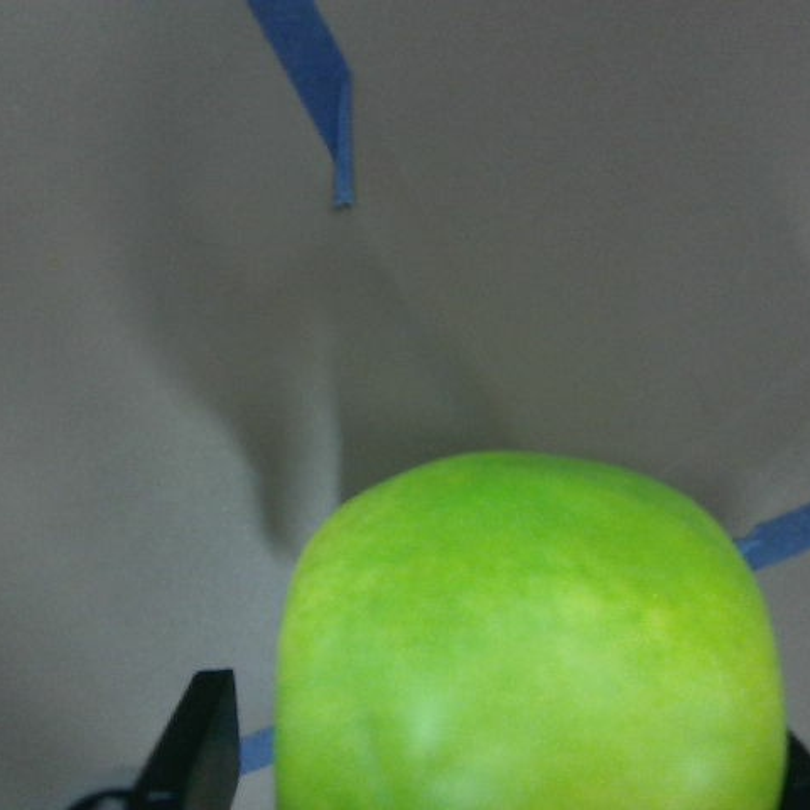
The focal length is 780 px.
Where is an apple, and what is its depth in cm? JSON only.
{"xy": [529, 642], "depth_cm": 12.7}
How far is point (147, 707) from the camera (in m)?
0.186
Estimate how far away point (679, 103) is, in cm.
13.1
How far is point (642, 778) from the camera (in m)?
0.120
